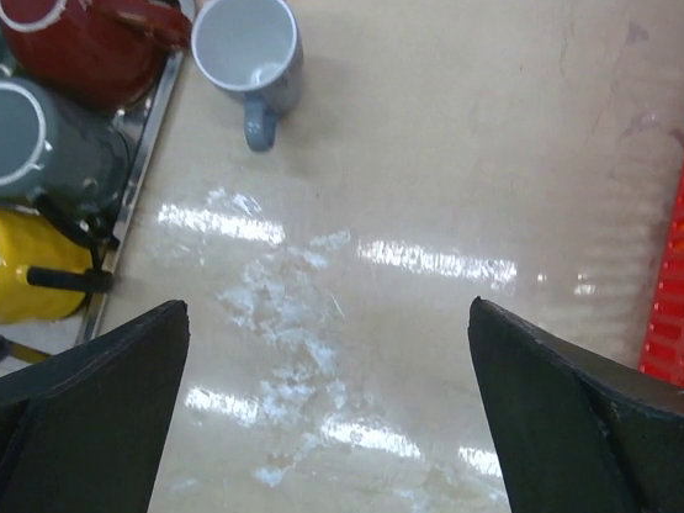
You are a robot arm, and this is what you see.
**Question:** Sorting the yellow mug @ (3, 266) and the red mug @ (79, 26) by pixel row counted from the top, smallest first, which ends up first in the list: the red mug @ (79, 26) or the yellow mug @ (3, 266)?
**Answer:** the red mug

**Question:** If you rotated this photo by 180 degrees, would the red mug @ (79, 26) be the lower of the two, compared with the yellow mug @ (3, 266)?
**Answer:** yes

